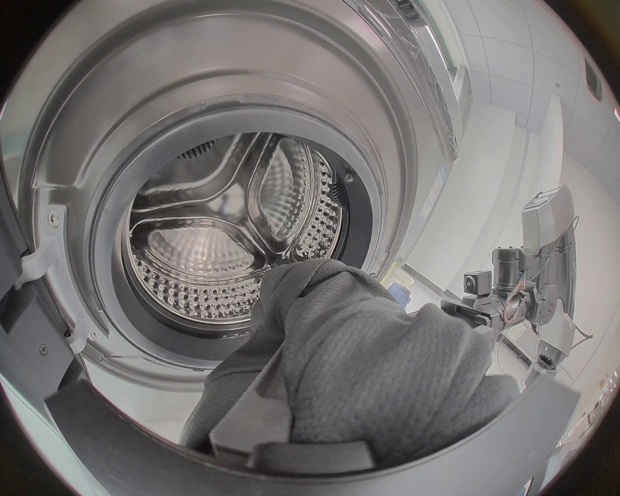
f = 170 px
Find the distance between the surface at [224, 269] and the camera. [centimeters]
42.9 centimeters
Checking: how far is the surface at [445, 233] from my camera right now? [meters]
1.805 meters
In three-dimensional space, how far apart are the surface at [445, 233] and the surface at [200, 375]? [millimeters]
2547 millimeters
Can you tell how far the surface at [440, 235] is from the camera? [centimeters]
185.3 centimeters
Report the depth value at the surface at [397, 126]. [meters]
0.138 meters
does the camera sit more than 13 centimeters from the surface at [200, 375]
Yes
